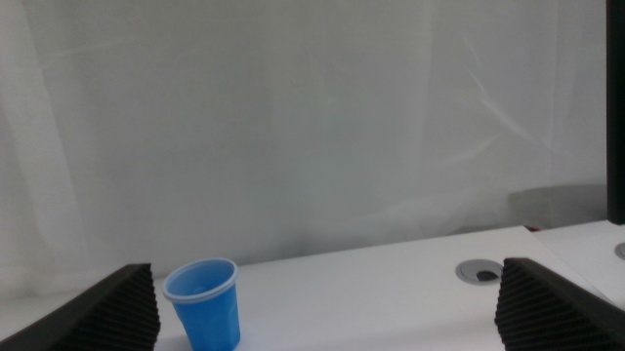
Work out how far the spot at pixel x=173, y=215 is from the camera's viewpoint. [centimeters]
60.2 centimeters.

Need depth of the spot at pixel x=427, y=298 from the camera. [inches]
19.1 inches.

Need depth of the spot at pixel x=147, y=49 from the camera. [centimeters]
53.9 centimeters.

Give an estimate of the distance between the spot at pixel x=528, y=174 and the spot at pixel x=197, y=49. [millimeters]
497 millimeters.

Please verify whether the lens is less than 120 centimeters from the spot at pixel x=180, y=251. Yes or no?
Yes.

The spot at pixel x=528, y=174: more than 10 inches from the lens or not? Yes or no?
Yes.

